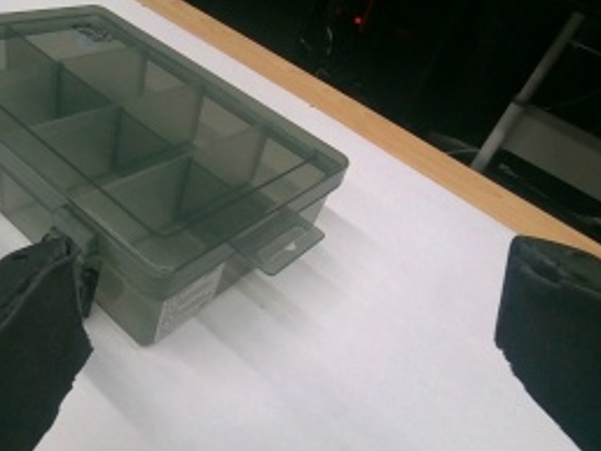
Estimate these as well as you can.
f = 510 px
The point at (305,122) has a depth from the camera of 38.0 centimeters.
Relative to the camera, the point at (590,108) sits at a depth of 161.7 centimeters.
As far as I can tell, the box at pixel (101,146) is 24.2 centimeters from the camera.
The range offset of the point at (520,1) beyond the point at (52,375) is 152.3 centimeters.
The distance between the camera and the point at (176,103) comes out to 27.2 centimeters.
